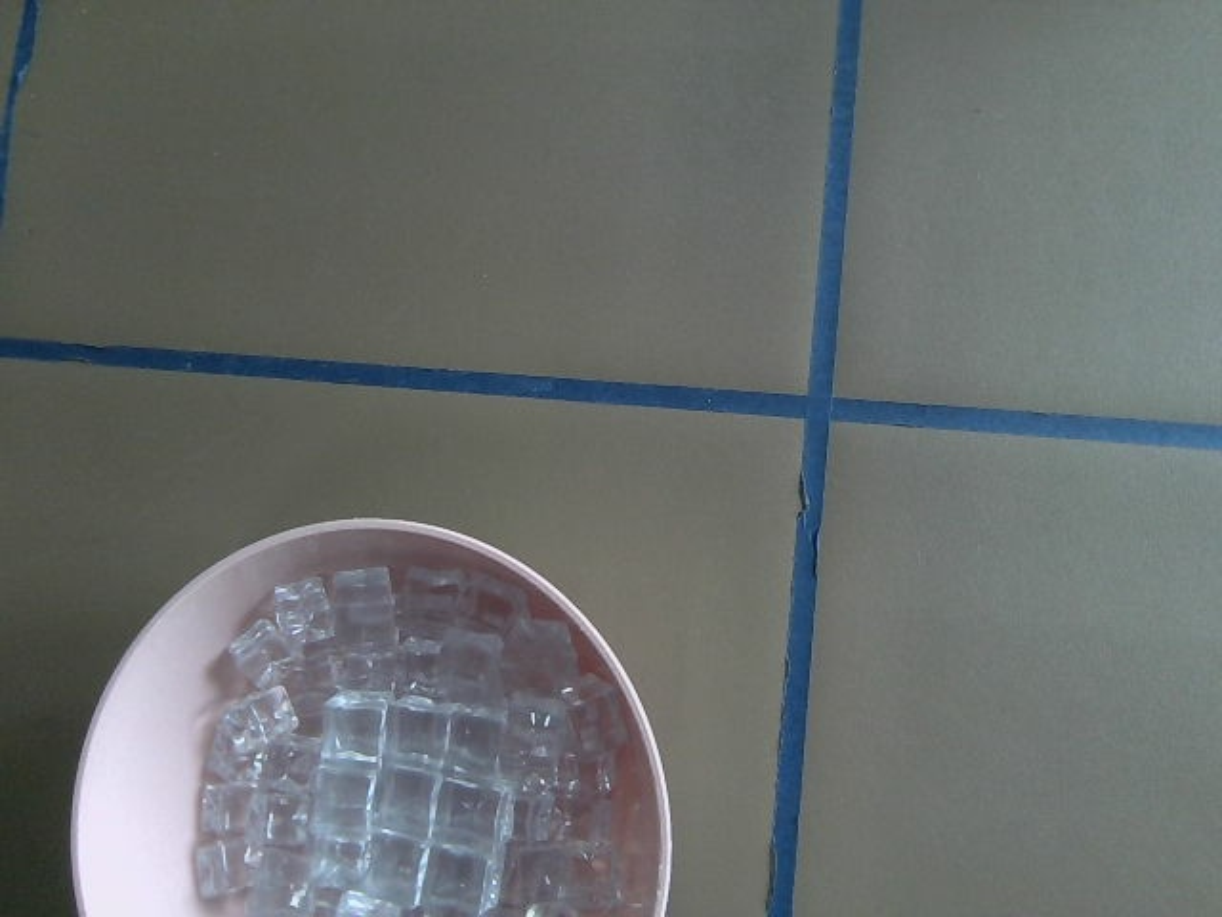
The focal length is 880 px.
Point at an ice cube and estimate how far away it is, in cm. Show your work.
Location: (260, 654)
Endpoints: (243, 673), (283, 634)
Size in pixels = √((283 − 243)² + (673 − 634)²) = 56 px
Physical size ≈ 2.2 cm
Distance = focal length × physical size ÷ size in pixels = 880 × 2.2 ÷ 56 = 34.6 cm
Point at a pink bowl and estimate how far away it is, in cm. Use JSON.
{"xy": [149, 730], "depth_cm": 32.3}
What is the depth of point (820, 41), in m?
0.395
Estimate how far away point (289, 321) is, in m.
0.412
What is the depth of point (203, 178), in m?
0.424
